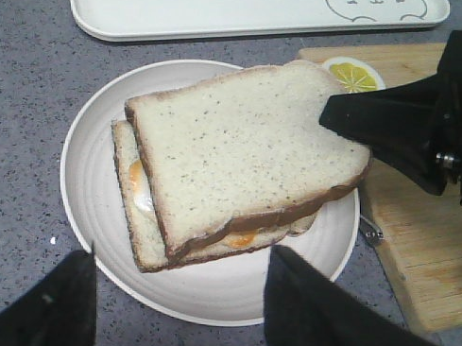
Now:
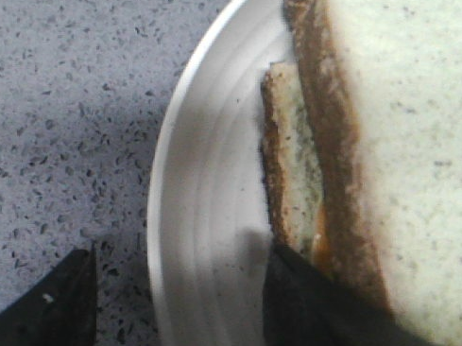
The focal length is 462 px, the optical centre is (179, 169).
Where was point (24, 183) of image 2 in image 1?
[5, 181]
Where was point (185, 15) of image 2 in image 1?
[78, 110]
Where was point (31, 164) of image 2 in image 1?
[8, 173]
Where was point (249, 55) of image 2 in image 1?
[105, 121]
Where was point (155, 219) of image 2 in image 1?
[63, 175]
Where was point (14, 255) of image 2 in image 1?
[1, 210]
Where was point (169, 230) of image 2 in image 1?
[70, 182]
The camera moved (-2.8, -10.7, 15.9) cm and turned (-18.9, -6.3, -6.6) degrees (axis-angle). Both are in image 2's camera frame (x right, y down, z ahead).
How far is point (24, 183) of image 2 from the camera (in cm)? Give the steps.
In image 1: (5, 181)
Lens distortion: small
Without the rotation = (5, 181) rotated by (18.9, 6.3, 6.6) degrees = (62, 9)
Parallax in y = 9 - 183 = -174 px
Pixels from centre = 9 - 169 = -160 px
Depth = (focal length * move down - pixels from centre * move ahead) / parallax = (462 * (-10.7) - (-160) * 15.9) / (-174) = (-4943.4 - (-2544)) / (-174) = -2399.4 / (-174) = 13.8 cm
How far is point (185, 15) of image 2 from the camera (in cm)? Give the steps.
In image 1: (78, 110)
Lens distortion: small
Without the rotation = (78, 110) rotated by (18.9, 6.3, 6.6) degrees = (140, -65)
Parallax in y = -65 - 15 = -80 px
Pixels from centre = -65 - 169 = -234 px
Depth = (focal length * move down - pixels from centre * move ahead) / parallax = (462 * (-10.7) - (-234) * 15.9) / (-80) = (-4943.4 - (-3720.6)) / (-80) = -1222.8 / (-80) = 15.3 cm
